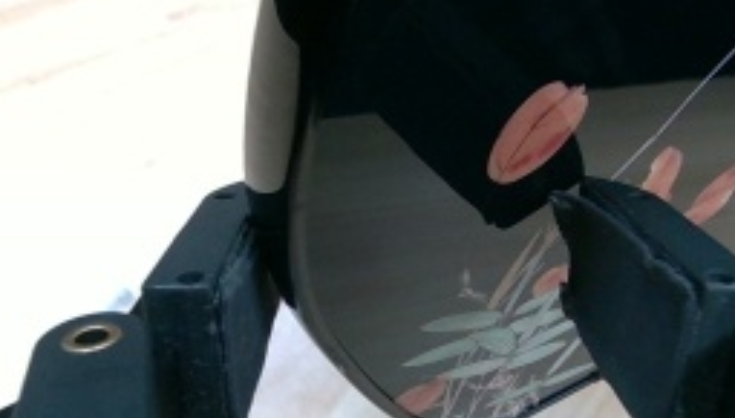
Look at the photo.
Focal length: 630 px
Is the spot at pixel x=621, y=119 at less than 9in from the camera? yes
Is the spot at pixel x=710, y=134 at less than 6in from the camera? yes
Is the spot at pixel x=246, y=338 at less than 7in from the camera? yes
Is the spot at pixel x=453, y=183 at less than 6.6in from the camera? yes
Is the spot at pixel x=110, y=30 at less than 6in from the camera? no
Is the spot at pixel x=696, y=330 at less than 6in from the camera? yes
